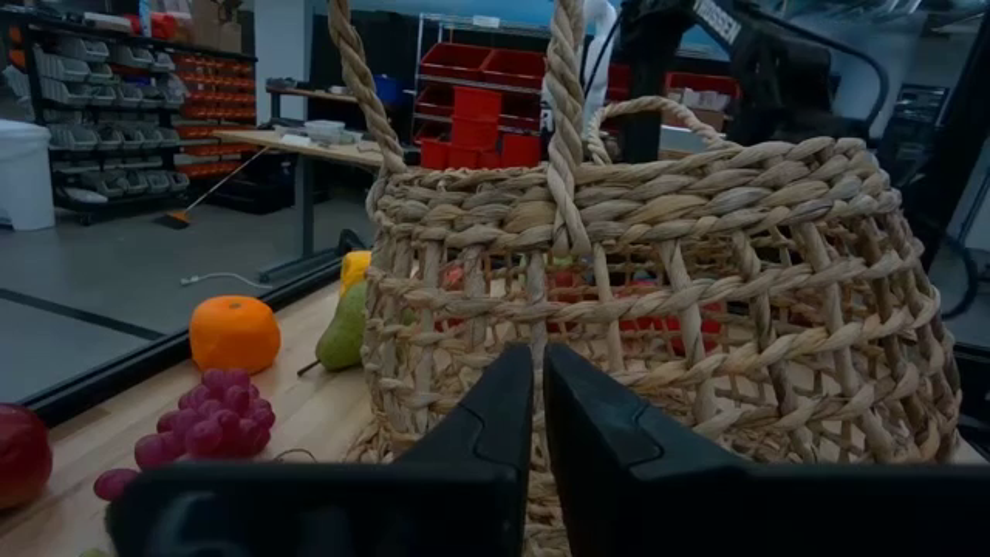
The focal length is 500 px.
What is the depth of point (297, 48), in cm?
389.1
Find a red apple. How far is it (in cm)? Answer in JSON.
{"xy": [25, 451], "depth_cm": 28.2}
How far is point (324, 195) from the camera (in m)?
3.81
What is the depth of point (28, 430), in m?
0.29
